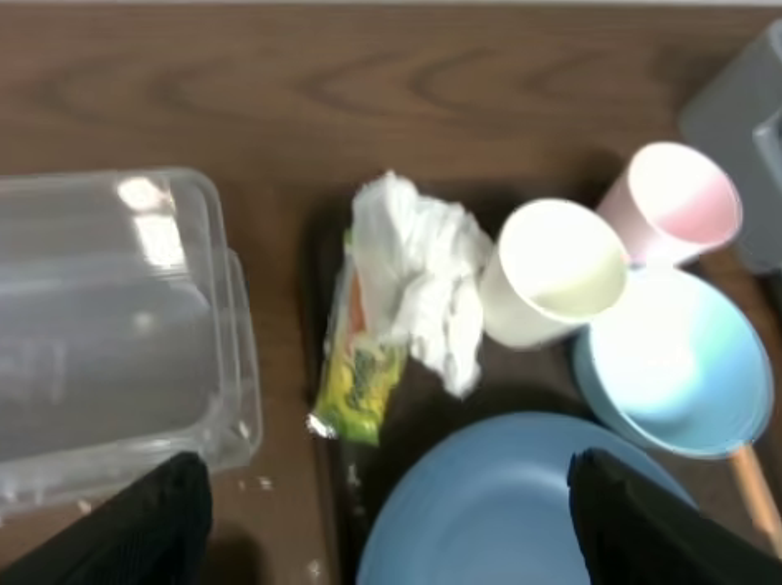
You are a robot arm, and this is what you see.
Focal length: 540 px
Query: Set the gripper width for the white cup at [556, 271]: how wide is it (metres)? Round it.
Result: 0.07
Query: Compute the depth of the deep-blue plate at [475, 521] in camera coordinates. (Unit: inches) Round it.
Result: 12
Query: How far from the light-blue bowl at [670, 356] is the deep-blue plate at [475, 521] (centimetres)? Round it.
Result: 18
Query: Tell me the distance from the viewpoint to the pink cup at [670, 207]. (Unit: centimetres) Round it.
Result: 37
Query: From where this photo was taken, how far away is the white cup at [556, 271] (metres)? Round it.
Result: 0.33
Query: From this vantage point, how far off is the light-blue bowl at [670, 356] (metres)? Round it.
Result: 0.37
